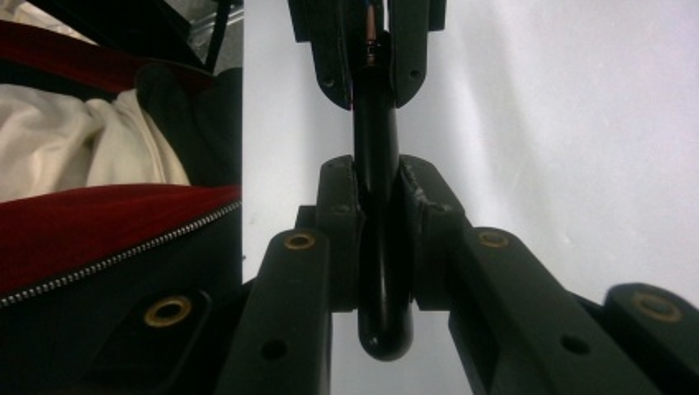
Question: what is distance of the point at (103,213) to the camera
Report lengths in mm.
Answer: About 189 millimeters.

Question: For my depth test, please say which of the point at (549,371) and the handle near (381,329) is the farther object.
Answer: The handle near (381,329) is farther.

Question: I'm wondering how far the point at (103,213) is from the point at (534,204). Report lengths in mm.
Answer: Estimated: 210 millimeters.

Question: Range to the point at (55,122) in mm?
Answer: The camera is 235 millimeters from the point at (55,122).

Question: Looking at this photo, would you say the point at (534,204) is nearer to the camera than the point at (18,94)?
Answer: Yes.

Question: camera to the point at (27,242) distance pls
Report lengths in mm.
Answer: It's 164 millimeters away.

